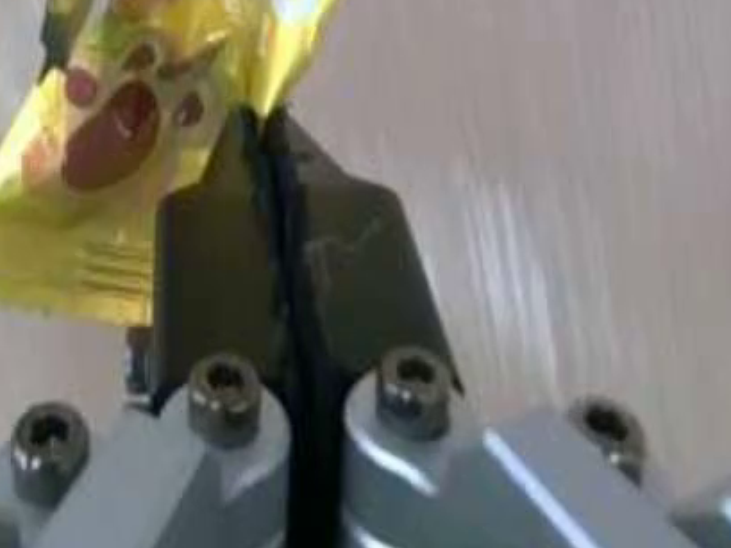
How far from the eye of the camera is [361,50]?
402mm

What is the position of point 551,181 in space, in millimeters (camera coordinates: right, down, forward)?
(73, -29, 375)

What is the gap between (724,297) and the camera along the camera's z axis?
0.356 metres

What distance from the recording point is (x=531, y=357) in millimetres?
363

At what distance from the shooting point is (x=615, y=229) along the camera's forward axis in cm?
36.7

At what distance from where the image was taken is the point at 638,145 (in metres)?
0.372

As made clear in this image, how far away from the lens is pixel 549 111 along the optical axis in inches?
15.02

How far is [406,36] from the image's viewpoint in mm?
399

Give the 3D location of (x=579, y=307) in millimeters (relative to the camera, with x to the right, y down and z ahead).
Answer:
(80, 9, 364)

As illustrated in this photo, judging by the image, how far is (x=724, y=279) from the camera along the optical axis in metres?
0.357

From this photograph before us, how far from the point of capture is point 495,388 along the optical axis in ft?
1.187
